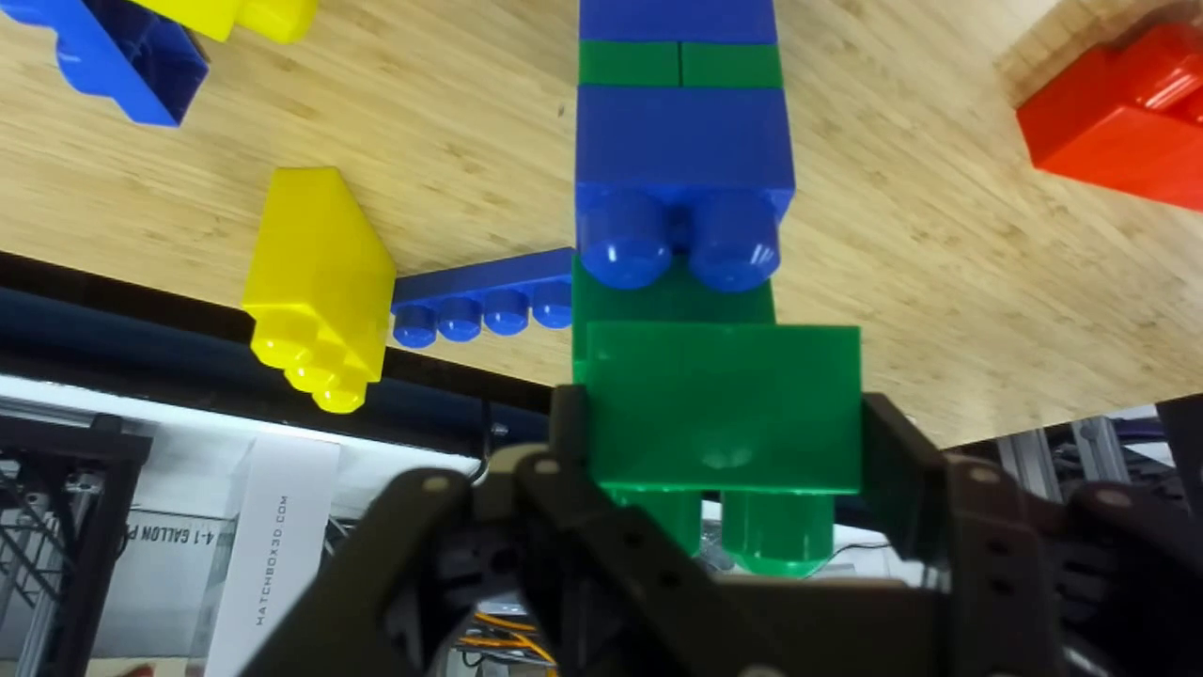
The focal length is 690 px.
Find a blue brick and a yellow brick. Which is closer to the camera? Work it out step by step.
Blue brick: at (682, 149), depth ≈ 20.3 cm
Yellow brick: at (323, 271), depth ≈ 32.3 cm
Compare the depths: 20.3 < 32.3
Closer to the camera: blue brick
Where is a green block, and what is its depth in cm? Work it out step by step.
Position in the image: (737, 67)
Edge pixels: (680, 64), (781, 67)
Apparent size = sqrt((781 - 680)^2 + (67 - 64)^2) = 101 px
Actual size ≈ 3.1 cm
Distance from the camera = focal length * actual size / apparent size = 690 * 3.1 / 101 = 21.2 cm
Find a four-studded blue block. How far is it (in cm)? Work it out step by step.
Position in the image: (507, 290)
Edge pixels: (479, 263), (488, 327)
Apparent size = sqrt((488 - 479)^2 + (327 - 263)^2) = 65 px
Actual size ≈ 3.8 cm
Distance from the camera = focal length * actual size / apparent size = 690 * 3.8 / 65 = 40.3 cm
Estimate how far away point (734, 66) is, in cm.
21.6
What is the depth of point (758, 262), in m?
0.194
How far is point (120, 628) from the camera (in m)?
0.970
